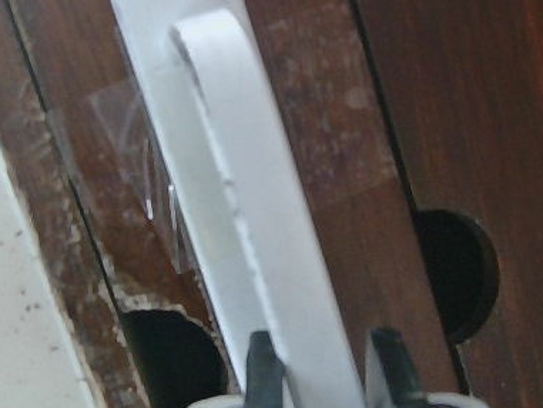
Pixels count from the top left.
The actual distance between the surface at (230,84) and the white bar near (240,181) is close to 2.0 cm.
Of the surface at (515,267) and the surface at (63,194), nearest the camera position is the surface at (63,194).
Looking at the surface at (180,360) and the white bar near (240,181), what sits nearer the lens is the white bar near (240,181).
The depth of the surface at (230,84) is 13.6 cm.
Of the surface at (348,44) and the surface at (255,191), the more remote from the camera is the surface at (348,44).
